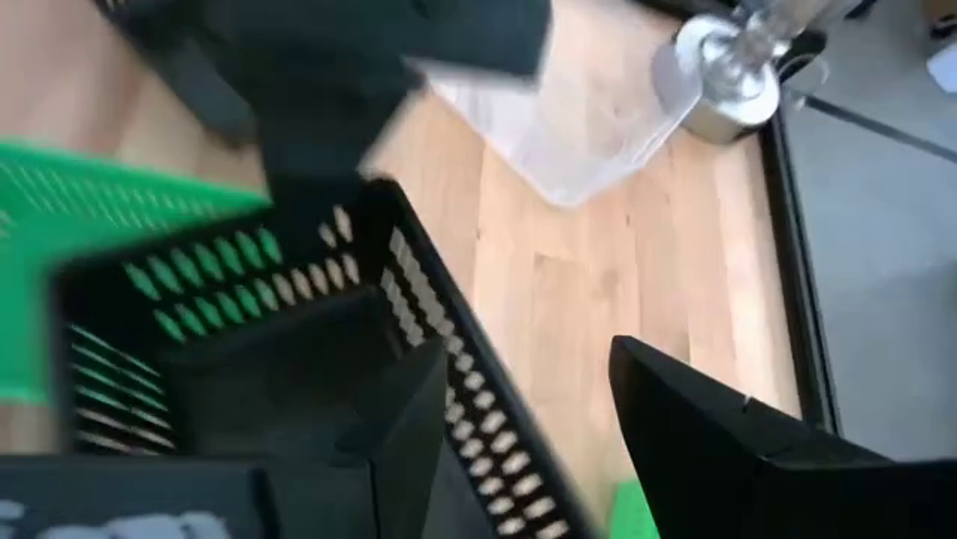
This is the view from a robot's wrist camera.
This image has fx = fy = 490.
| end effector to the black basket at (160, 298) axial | 6.0 centimetres |
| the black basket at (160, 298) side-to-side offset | left by 12.4 centimetres |
